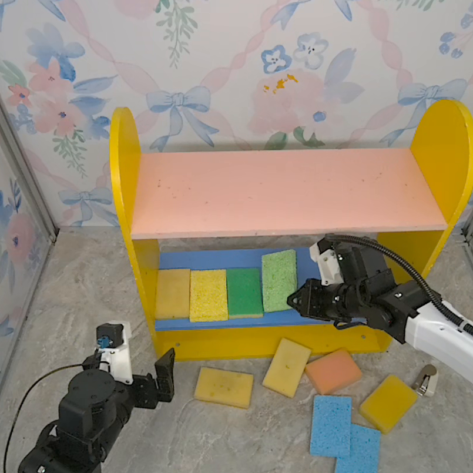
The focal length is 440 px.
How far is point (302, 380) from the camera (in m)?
0.936
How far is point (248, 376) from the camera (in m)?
0.943
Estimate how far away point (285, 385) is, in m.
0.931
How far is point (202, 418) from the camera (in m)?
0.897
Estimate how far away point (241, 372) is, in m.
0.955
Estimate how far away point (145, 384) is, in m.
0.648
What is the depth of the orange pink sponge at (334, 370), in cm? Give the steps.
Endpoints: (314, 381), (355, 360)
Actual size ≈ 9.8 cm
Apparent size = √((355 - 314)² + (381 - 360)²) = 46 px
Distance from the camera = focal length × actual size / apparent size = 440 × 9.8 / 46 = 93.7 cm
